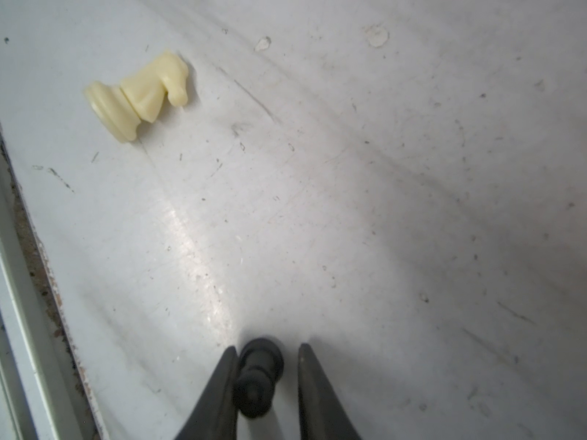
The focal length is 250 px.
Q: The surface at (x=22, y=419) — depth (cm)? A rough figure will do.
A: 10
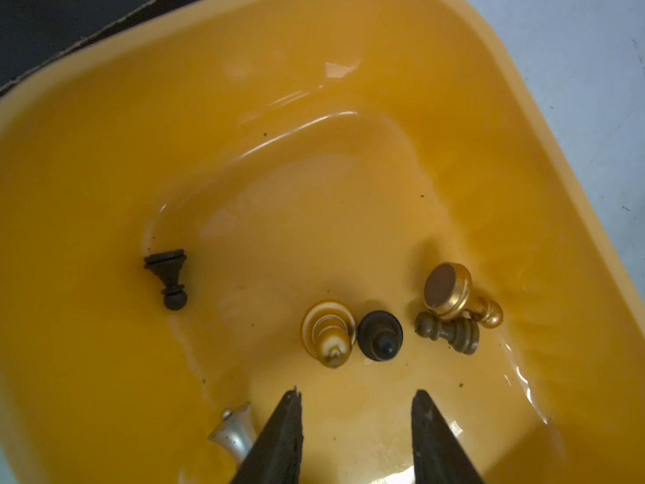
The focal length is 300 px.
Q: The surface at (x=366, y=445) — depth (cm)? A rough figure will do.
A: 13
